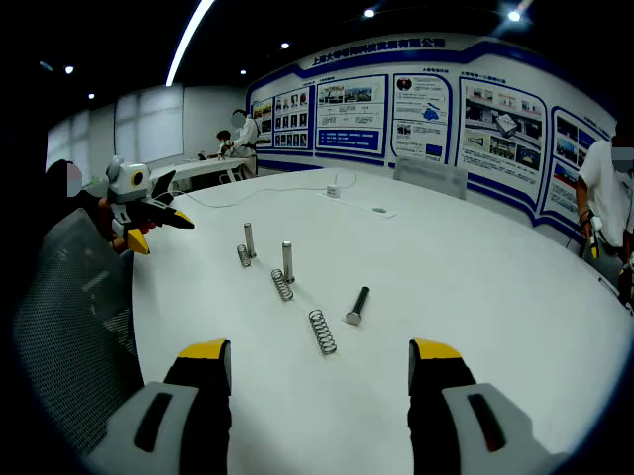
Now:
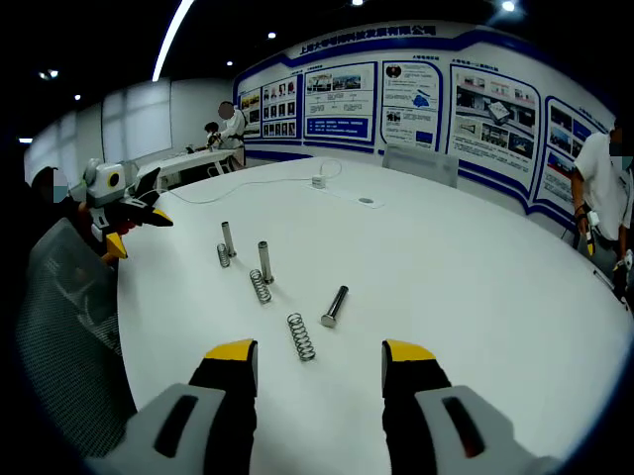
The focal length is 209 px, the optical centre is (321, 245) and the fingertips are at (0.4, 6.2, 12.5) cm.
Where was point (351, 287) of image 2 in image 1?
[370, 287]
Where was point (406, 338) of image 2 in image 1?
[432, 338]
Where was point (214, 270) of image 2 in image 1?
[234, 269]
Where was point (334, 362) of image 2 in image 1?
[355, 358]
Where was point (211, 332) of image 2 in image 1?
[232, 326]
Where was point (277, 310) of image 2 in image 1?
[299, 307]
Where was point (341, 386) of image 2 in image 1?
[363, 380]
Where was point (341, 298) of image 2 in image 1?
[362, 298]
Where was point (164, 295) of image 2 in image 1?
[184, 291]
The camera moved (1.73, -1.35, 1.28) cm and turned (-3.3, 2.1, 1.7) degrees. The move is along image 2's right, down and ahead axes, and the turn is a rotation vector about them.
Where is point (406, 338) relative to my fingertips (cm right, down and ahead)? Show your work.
Same point in image 1: (432, 338)
Lens distortion: large, but it has little effect on this depth
Without the rotation = (432, 338) rotated by (3.3, -2.1, -1.7) degrees = (422, 319)
Parallax in y = 319 − 338 = -19 px
Pixels from centre = 319 − 245 = 74 px
Depth = (focal length × move down − pixels from centre × move ahead) / parallax = (209 × (-1.35) − 74 × 1.28) / (-19) = (-282.15 − 94.72) / (-19) = -376.87 / (-19) = 19.8 cm
Right of the camera ≈ 9.3 cm
Down from the camera ≈ 10.2 cm
Offset = (right, down, depth) − fingertips = (9.3, 10.2, 19.8) − (0.4, 6.2, 12.5) = (8.9, 4.0, 7.3) cm
Between the fingers? no
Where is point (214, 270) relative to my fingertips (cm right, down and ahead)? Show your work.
Same point in image 1: (234, 269)
Lens distortion: too large to triangulate
Depth by eye ≈ 28.0 cm
Right of the camera ≈ -15.8 cm
Down from the camera ≈ 3.8 cm
Offset = (right, down, depth) − fingertips = (-15.8, 3.8, 28.0) − (0.4, 6.2, 12.5) = (-16.2, -2.4, 15.5) cm
Between the fingers? no
